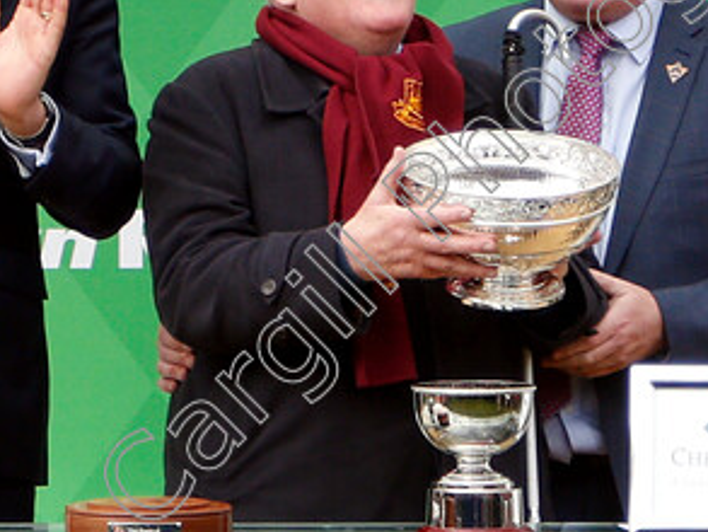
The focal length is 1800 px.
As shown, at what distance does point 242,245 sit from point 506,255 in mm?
404

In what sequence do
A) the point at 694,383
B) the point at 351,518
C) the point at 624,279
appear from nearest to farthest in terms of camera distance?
the point at 694,383, the point at 351,518, the point at 624,279

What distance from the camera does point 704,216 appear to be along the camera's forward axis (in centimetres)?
310

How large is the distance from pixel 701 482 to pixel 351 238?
52 centimetres

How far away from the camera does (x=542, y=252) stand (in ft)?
7.41

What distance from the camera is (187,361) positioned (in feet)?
9.66

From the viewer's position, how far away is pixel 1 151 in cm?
297

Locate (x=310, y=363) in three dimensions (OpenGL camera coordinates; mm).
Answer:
(-63, -141, -2607)

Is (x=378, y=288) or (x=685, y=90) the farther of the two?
(x=685, y=90)

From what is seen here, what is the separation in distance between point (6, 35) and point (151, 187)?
320 mm

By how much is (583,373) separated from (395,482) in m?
0.45

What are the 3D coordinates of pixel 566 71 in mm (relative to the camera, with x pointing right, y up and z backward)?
(374, 346, -3260)

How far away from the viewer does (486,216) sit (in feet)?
7.27

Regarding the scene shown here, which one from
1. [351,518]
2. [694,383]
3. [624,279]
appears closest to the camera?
[694,383]

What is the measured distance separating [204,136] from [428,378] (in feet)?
1.59

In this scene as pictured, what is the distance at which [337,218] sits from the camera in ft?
8.56

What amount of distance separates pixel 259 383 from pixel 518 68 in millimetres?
699

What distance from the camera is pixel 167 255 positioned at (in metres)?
2.58

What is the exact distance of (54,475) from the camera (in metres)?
3.60

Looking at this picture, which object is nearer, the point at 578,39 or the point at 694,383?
the point at 694,383

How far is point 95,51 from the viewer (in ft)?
10.1

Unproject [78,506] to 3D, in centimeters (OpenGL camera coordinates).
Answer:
(-31, -28, -205)

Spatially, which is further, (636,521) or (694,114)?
(694,114)
